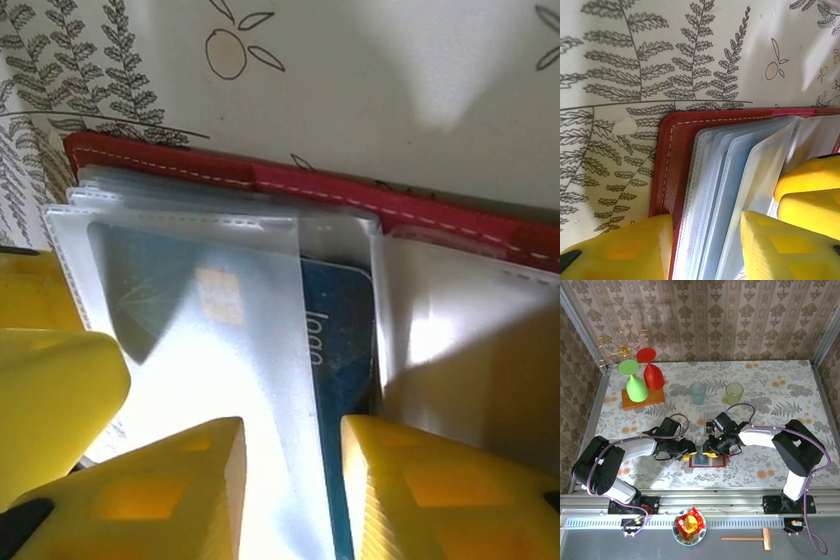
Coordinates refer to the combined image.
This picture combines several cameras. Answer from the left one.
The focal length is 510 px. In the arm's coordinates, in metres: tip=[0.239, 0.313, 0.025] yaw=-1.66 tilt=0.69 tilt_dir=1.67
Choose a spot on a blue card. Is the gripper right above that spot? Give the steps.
Blue card: at (337, 324)
Where the gripper would land: (314, 422)
Error right in the picture ≈ 0.003 m
Error up in the picture ≈ 0.025 m
Picture right, in the arm's axes = (cos(yaw), sin(yaw)) = (cos(-1.66), sin(-1.66)) = (-0.089, -0.996)
Picture up, in the arm's axes = (-sin(yaw), cos(yaw)) = (0.996, -0.089)
Move = error right × picture right + error up × picture up = 0.003 × (-0.089, -0.996) + 0.025 × (0.996, -0.089) = (0.025, -0.005) m
Target = tip + move = (0.239, 0.313) + (0.025, -0.005) = (0.264, 0.308) m
Length of the move = √(0.025² + (-0.005)²) = 0.025 m
Lined up (within 0.02 m)? 0.025 ≥ 0.02, so no
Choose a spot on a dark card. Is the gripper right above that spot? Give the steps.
Dark card: at (162, 286)
Where the gripper would land: (314, 422)
Error right in the picture ≈ -0.035 m
Error up in the picture ≈ 0.019 m
Picture right, in the arm's axes = (cos(yaw), sin(yaw)) = (cos(-1.66), sin(-1.66)) = (-0.089, -0.996)
Picture up, in the arm's axes = (-sin(yaw), cos(yaw)) = (0.996, -0.089)
Move = error right × picture right + error up × picture up = -0.035 × (-0.089, -0.996) + 0.019 × (0.996, -0.089) = (0.022, 0.033) m
Target = tip + move = (0.239, 0.313) + (0.022, 0.033) = (0.261, 0.346) m
Length of the move = √(0.022² + 0.033²) = 0.040 m
Lined up (within 0.02 m)? 0.040 ≥ 0.02, so no
